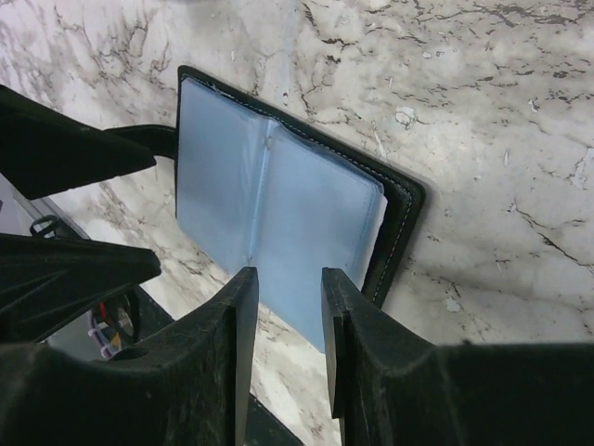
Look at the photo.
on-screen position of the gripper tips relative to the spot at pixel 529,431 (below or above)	above
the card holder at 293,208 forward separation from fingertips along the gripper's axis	4.3 cm
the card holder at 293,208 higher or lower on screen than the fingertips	higher
